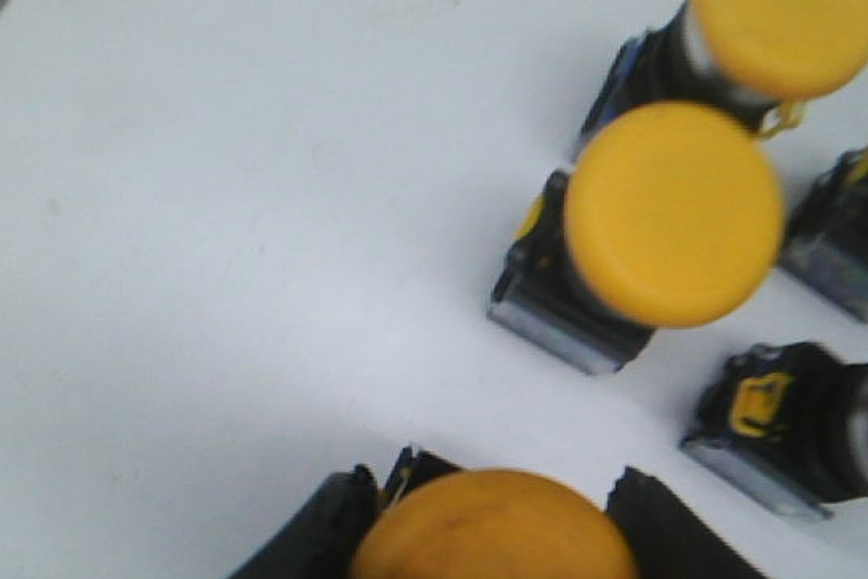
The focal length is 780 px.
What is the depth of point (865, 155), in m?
0.187
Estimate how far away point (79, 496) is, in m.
0.182
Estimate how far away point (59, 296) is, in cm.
18.6
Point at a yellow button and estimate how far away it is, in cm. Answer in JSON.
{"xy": [673, 199], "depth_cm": 13.4}
